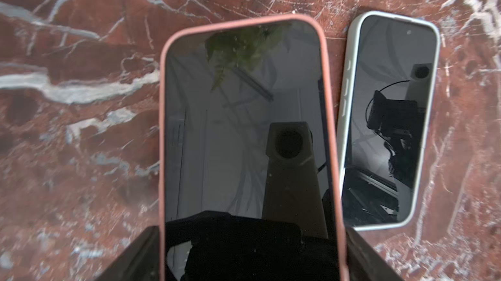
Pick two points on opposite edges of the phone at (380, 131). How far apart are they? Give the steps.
Real size ≈ 15.2 cm
Opposite edges: (367, 230), (397, 14)
Size in the image = √((397 − 367)² + (230 − 14)²) = 218 px
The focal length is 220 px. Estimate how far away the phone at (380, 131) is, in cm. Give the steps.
Distance = focal length × real size / size in the image = 220 × 15.2 / 218 = 15.3 cm
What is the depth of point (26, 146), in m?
0.117
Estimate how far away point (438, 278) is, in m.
0.209
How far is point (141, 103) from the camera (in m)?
0.129
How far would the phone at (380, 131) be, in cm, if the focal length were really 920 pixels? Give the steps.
Distance = focal length × real size / size in the image = 920 × 15.2 / 218 = 64.1 cm
